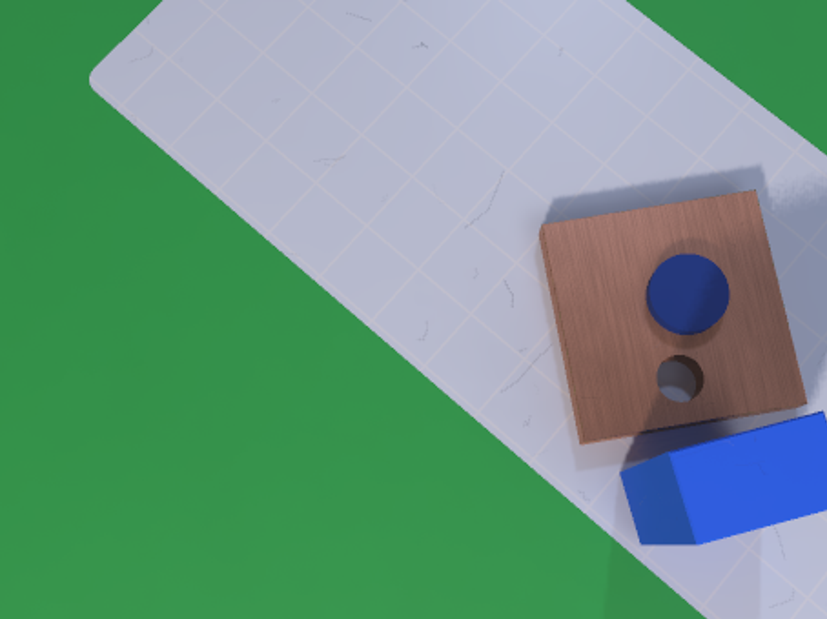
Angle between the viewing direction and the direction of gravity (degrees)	14
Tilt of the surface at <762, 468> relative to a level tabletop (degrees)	0
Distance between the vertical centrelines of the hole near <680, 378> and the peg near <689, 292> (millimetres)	37
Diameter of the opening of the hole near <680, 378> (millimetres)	21
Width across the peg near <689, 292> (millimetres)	35
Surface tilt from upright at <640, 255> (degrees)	90
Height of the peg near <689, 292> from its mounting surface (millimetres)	8
